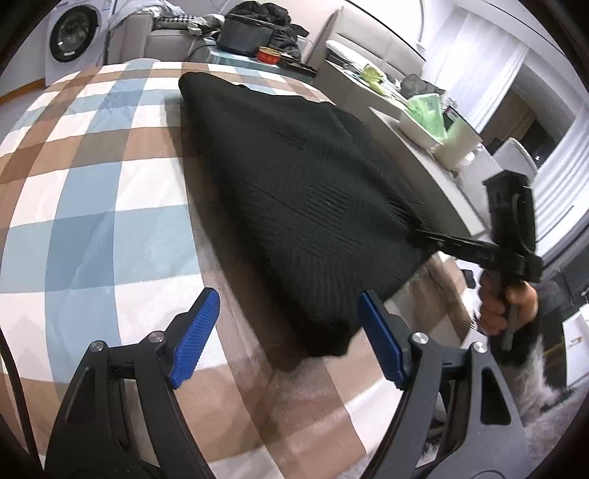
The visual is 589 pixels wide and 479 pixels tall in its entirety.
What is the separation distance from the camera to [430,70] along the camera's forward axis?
275.5 centimetres

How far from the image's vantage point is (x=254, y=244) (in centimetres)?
14.8

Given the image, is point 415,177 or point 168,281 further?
point 415,177

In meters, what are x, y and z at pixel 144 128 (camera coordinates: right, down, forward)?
(-0.176, -0.127, 0.217)

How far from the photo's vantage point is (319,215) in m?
0.17

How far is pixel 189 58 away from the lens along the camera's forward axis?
1.22m

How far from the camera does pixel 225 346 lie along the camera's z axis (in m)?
0.13

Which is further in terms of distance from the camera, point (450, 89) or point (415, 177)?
point (450, 89)

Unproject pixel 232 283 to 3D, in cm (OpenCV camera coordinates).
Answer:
(-4.1, 3.8, 16.3)

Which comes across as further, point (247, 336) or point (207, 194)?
point (207, 194)

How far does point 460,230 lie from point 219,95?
0.39 m

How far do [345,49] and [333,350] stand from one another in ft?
10.32

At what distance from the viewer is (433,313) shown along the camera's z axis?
224 mm

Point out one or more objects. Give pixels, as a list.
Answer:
- sofa (166, 37)
- black sweater (313, 192)

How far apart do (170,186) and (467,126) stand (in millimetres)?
682

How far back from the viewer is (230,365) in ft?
0.41

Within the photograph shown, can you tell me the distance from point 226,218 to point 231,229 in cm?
1.2

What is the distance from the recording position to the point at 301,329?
12.9cm
